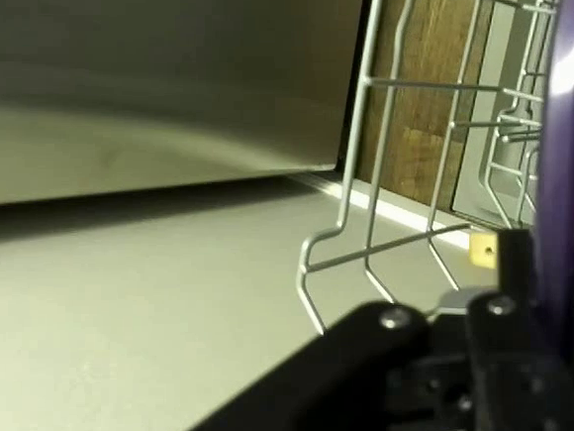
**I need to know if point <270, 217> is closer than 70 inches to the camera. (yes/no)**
Yes

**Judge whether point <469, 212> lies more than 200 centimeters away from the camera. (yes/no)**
No

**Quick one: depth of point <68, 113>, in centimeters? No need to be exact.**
Looks like 80 centimeters.

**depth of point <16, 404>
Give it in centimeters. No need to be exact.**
54 centimeters or so.

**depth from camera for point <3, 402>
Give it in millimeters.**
Approximately 538 millimeters.

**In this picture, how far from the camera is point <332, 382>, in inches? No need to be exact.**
I'd say 4 inches.

